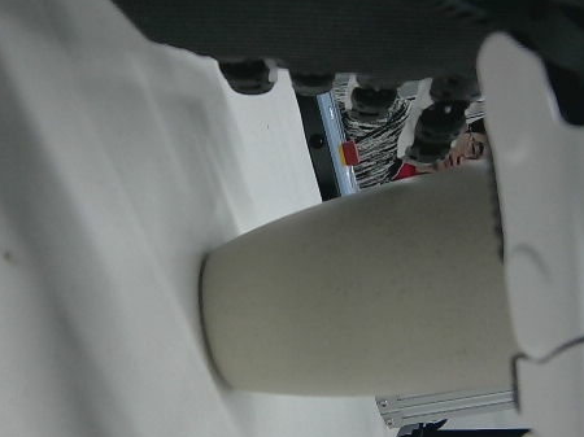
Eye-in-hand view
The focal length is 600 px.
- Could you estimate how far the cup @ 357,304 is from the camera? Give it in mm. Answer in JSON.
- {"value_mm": 180}
